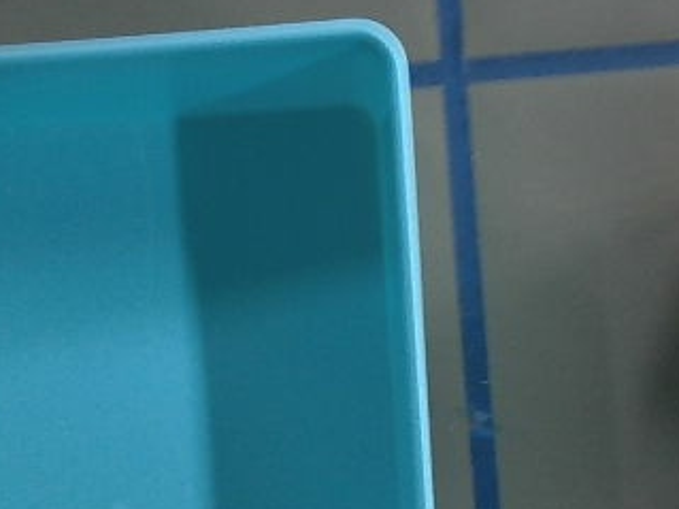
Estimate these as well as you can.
Input: how far away is point (x=7, y=62) from the camera in this shot
Measure in centimetres. Reply in plain English.
Output: I'd say 29.1 cm.
Input: Checking: how far is point (x=599, y=71) from my camera right now, in centimetres? Reply in plain English.
Output: 37.8 cm.
Input: What is the direct line distance between point (x=599, y=71) and point (x=341, y=346), in centimetres? Reply in plain English.
Output: I get 14.7 cm.
Input: Please determine how far apart point (x=192, y=488) and point (x=458, y=267) are. Measure in centimetres. Reply in plain English.
Output: Around 13.4 cm, point to point.
Input: Please report the distance between the lens and point (x=501, y=326). Measure in centimetres. Reply in plain English.
Output: Somewhere near 38.4 cm.
Input: Point (x=458, y=267) is how far from the camera, in centimetres? Reply in plain English.
Output: 38.4 cm or so.
Input: What is the distance between the camera and point (x=486, y=280), in centimetres? Reply in plain English.
Output: Point (x=486, y=280) sits about 38.3 cm away.
